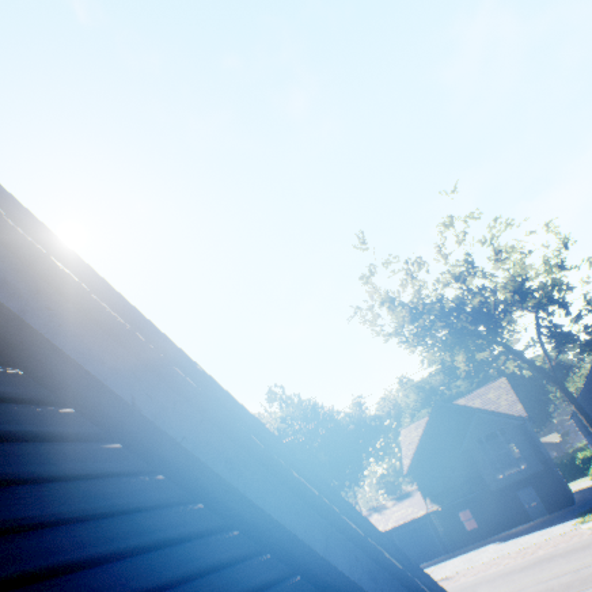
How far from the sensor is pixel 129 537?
1624 mm

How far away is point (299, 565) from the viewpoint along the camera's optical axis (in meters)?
2.20

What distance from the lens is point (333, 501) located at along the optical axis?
6.66 feet

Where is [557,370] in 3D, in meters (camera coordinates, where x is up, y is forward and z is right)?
(-12.44, 68.94, 42.69)

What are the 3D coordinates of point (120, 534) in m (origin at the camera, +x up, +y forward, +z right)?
(-0.93, 1.60, -0.68)

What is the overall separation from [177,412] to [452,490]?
38.0 meters

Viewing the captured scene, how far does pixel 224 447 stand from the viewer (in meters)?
1.77

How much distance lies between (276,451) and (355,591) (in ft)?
2.73

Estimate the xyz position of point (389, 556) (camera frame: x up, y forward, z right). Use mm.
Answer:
(-1394, 2150, 499)

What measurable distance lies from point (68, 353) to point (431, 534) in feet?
131

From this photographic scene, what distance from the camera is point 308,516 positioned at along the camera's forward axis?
194cm

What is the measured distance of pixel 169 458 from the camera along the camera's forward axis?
5.30 feet

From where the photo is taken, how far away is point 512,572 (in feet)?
59.9

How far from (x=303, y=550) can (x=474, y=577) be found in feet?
80.6

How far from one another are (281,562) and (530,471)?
35568mm

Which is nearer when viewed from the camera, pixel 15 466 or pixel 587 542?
pixel 15 466

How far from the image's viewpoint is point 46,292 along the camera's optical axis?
5.00ft

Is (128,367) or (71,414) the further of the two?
(71,414)

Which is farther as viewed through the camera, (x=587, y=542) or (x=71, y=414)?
(x=587, y=542)

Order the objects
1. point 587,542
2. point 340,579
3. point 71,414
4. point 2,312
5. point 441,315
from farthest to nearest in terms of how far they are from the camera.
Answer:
point 441,315 → point 587,542 → point 340,579 → point 71,414 → point 2,312

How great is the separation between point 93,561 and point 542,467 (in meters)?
36.8

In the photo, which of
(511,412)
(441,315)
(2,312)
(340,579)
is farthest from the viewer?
(511,412)

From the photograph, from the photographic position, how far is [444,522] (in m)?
33.6
